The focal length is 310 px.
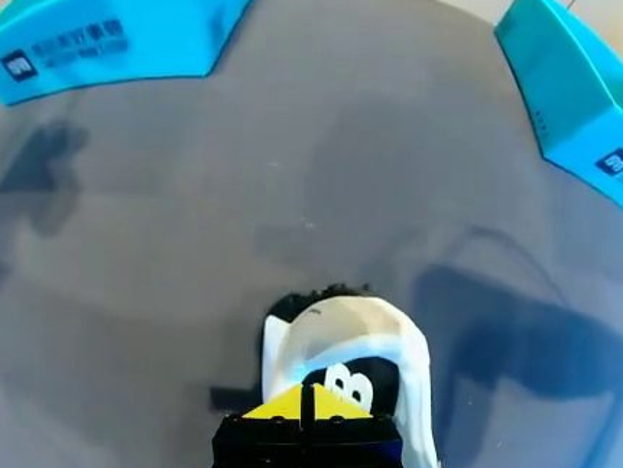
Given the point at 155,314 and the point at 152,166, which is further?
the point at 152,166

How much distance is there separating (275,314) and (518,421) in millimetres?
260

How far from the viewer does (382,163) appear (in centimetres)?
26.3

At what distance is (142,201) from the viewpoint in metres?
0.229

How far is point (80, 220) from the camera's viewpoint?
0.714ft

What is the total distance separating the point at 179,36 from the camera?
222mm

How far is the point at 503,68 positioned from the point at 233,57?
39.4 centimetres

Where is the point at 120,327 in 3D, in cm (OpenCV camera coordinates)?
(-15.0, 6.8, 19.6)

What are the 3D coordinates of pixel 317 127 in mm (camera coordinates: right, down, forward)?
(5, -98, 268)

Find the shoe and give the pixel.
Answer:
(383,338)

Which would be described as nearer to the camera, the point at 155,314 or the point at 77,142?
the point at 155,314

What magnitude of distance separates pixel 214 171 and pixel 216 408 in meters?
0.188

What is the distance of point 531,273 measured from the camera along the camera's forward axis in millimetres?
252

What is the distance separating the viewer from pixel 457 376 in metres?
0.214

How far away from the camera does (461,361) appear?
218 millimetres

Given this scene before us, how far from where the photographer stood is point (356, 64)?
0.303 m

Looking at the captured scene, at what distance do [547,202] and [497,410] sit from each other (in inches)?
9.54
